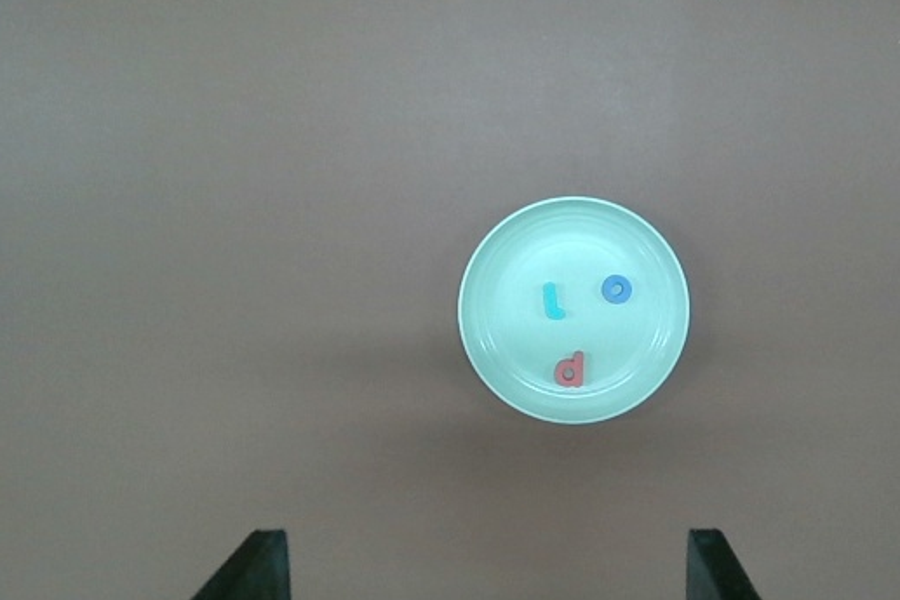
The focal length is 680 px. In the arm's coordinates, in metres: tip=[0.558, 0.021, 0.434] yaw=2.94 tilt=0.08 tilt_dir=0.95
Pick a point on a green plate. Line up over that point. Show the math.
Green plate: at (571, 300)
Where the gripper would land: (536, 282)
Gap right in the image ≈ 0.030 m
Gap up in the image ≈ -0.016 m
Image right, in the arm's axes = (cos(yaw), sin(yaw)) = (cos(2.94), sin(2.94)) = (-0.980, 0.200)
Image up, in the arm's axes = (-sin(yaw), cos(yaw)) = (-0.200, -0.980)
Move = gap right × image right + gap up × image up = 0.030 × (-0.980, 0.200) + (-0.016) × (-0.200, -0.980) = (-0.026, 0.022) m
New position = tip + move = (0.558, 0.021) + (-0.026, 0.022) = (0.532, 0.043) m
Length of the move = √((-0.026)² + 0.022²) = 0.034 m
Lined up before the move (within 0.02 m)? 0.034 ≥ 0.02, so no
